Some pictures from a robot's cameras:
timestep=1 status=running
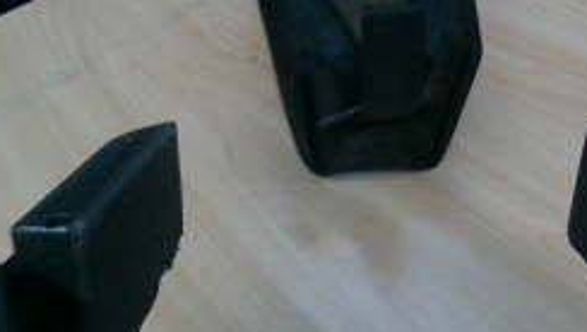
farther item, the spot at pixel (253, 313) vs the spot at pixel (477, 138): spot at pixel (477, 138)
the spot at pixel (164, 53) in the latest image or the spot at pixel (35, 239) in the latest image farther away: spot at pixel (164, 53) in the latest image
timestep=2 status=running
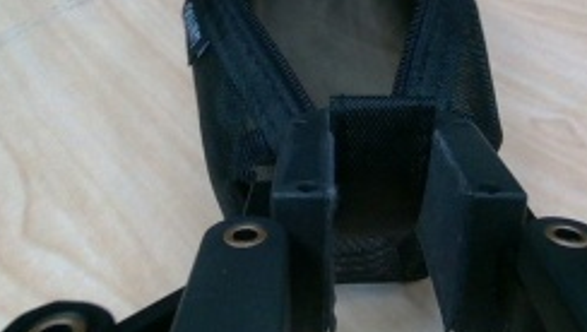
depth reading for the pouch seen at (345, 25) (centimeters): 23.8
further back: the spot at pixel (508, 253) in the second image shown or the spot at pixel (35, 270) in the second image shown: spot at pixel (35, 270) in the second image shown
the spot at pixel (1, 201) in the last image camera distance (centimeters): 19.9
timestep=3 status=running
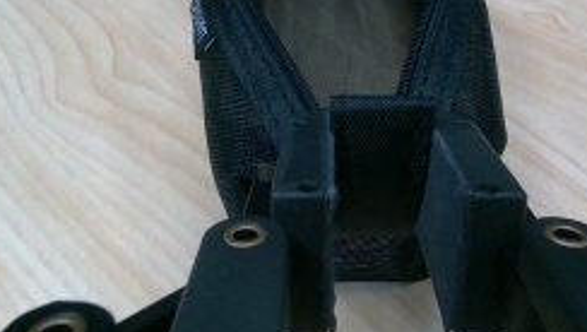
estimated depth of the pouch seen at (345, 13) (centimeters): 24.2
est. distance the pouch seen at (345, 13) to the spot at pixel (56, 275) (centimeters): 16.1
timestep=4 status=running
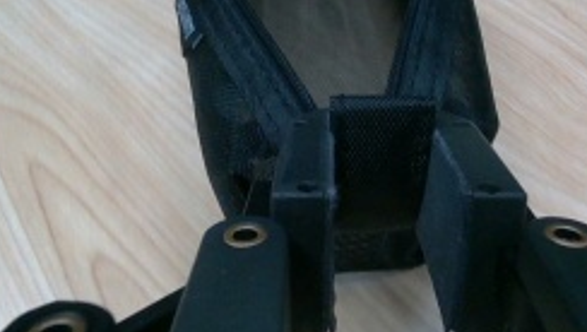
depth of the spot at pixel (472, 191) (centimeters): 7.4
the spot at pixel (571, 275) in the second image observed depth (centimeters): 6.3
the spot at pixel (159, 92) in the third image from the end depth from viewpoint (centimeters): 22.8
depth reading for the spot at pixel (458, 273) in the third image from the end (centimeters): 7.9
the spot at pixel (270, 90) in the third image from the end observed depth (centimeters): 11.6
